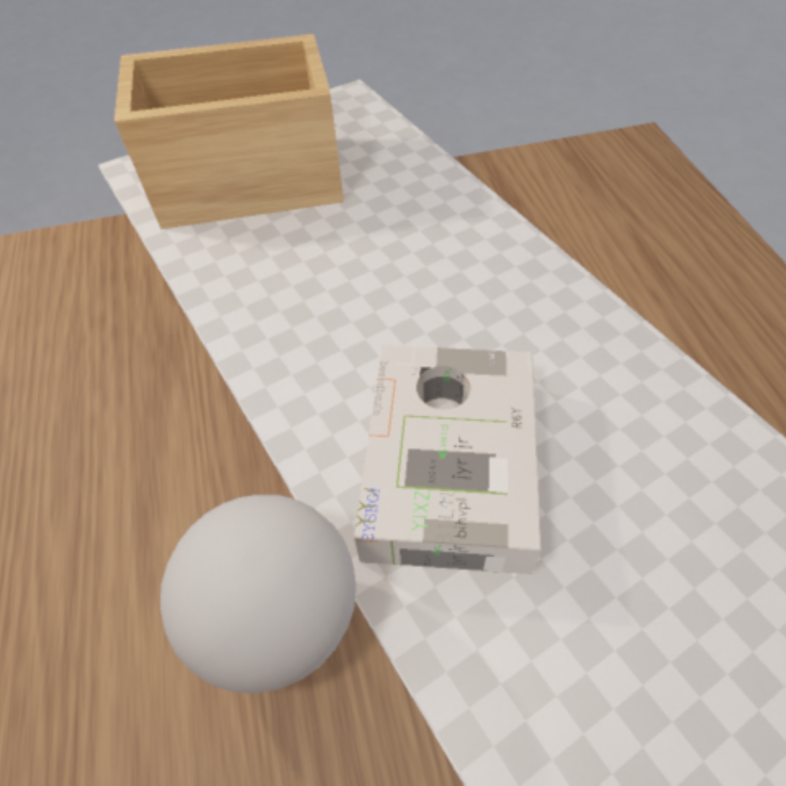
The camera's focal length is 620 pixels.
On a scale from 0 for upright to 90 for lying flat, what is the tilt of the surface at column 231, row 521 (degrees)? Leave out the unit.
65

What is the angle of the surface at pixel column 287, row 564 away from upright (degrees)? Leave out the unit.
65

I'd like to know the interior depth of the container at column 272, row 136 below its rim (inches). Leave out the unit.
2.5

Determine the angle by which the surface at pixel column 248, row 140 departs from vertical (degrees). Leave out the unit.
0

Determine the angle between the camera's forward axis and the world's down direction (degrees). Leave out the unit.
36

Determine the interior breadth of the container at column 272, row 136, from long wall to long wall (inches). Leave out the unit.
2.3

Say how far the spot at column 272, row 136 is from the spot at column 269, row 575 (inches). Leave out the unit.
10.5

